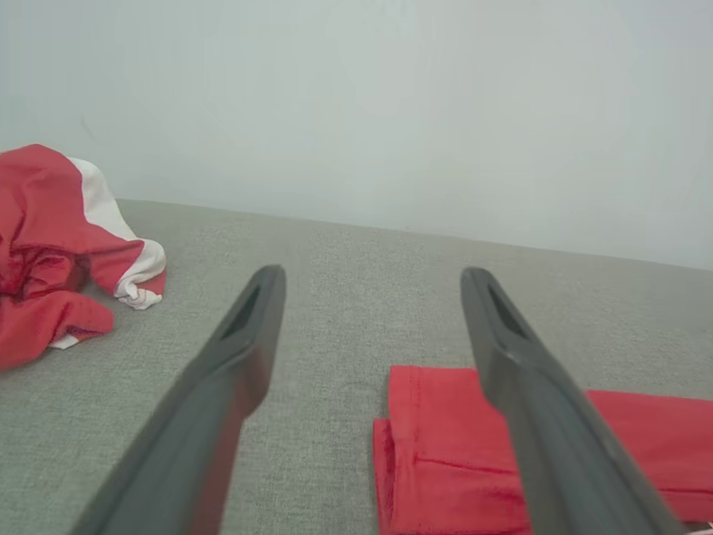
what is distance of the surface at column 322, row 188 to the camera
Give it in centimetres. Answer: It's 63.9 centimetres away.
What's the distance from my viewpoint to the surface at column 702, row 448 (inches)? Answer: Maybe 9.0 inches.
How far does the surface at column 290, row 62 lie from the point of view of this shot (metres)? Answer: About 0.558 metres.
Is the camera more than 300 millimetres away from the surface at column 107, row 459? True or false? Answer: False.
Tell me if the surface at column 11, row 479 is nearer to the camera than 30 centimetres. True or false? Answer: True.
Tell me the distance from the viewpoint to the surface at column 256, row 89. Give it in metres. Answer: The camera is 0.573 metres from the surface at column 256, row 89.
